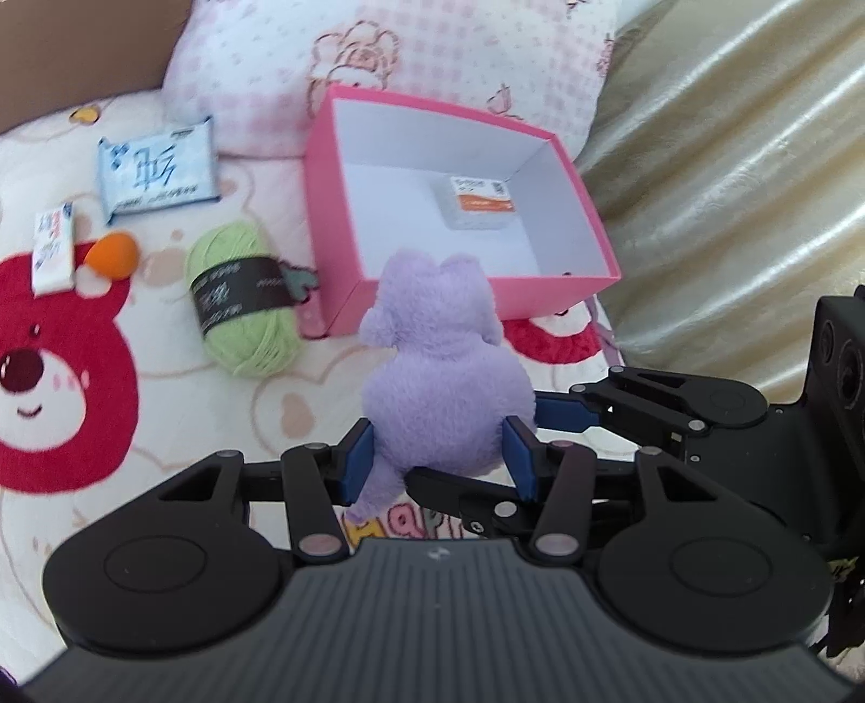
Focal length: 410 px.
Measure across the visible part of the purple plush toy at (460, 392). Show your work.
Actual span ≈ 7.1 cm
Opposite edges: (364, 386), (534, 398)
Span in the image = √((534 - 364)² + (398 - 386)²) = 170 px
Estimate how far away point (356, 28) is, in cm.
31.5
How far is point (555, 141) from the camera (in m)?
0.44
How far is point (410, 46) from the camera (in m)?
0.36
